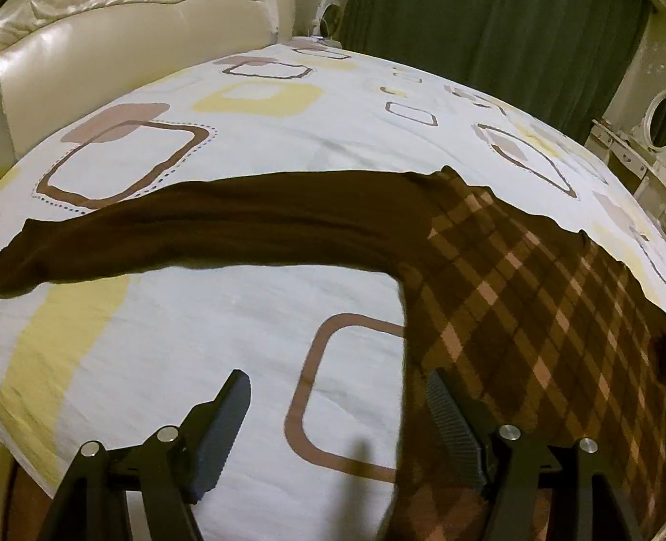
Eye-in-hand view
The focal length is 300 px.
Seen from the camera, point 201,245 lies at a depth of 8.0 inches.
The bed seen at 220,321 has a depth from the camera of 6.7 inches.
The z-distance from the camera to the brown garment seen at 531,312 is 8.1 inches.
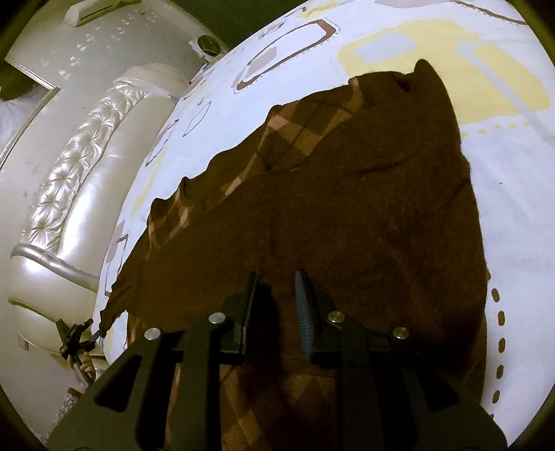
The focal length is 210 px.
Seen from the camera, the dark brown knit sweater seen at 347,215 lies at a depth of 4.0 inches.
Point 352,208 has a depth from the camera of 3.9 inches.
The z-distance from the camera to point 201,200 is 8.7 inches.
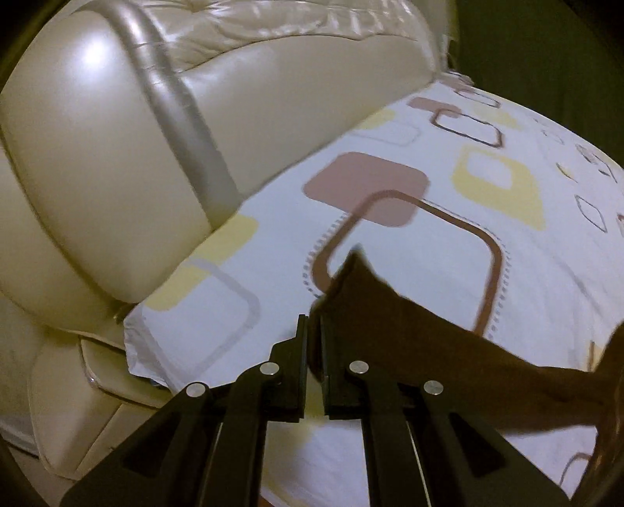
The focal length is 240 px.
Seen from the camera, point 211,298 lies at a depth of 11.2 inches.
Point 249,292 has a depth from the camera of 11.1 inches.
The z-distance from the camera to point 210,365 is 9.1 inches.
